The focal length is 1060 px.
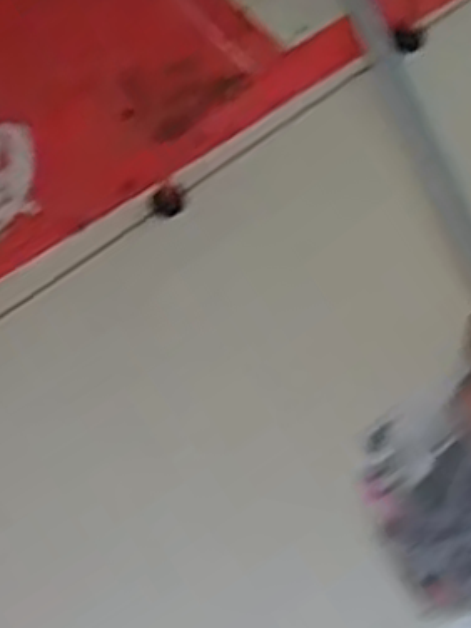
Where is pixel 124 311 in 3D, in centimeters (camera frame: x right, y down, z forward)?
(-9.2, -0.1, 88.1)

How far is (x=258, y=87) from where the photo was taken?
974mm

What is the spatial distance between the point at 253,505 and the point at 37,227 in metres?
0.307

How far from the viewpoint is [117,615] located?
0.765m

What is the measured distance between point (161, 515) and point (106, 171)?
31.4 cm

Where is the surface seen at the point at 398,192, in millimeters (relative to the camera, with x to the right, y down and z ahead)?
(138, -101, 921)

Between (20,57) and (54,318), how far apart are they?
0.326 meters

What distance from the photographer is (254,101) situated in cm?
95.7

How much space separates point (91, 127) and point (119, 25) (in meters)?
0.142

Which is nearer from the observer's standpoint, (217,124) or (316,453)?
(316,453)

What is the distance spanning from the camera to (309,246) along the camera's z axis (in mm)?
917

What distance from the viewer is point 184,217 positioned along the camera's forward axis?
36.27 inches

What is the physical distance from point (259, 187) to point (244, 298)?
0.099m

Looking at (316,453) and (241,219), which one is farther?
(241,219)

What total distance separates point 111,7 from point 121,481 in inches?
19.66

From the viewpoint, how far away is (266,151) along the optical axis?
929mm

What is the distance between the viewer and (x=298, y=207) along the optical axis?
921mm

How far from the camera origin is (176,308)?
34.97 inches

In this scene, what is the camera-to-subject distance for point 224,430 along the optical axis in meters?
0.836

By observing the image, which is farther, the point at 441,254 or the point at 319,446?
the point at 441,254

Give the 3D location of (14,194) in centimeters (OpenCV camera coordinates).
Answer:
(-19.3, -10.3, 94.4)
